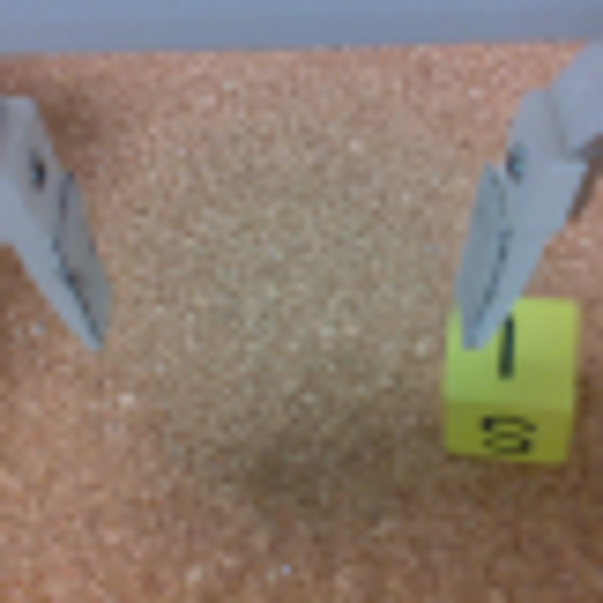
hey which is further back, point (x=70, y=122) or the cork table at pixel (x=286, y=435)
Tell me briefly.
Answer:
Looks like point (x=70, y=122).
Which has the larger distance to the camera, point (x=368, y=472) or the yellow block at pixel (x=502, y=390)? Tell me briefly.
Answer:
Point (x=368, y=472) sits farther back.
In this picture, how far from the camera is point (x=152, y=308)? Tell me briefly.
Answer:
That's 28.9 cm.
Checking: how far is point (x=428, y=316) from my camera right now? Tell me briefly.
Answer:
Maybe 26.6 cm.
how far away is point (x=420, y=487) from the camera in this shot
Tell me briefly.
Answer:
Maybe 23.3 cm.
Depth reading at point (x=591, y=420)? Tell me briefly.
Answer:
Estimated at 23.6 cm.
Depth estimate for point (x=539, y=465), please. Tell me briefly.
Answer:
23.0 cm from the camera.
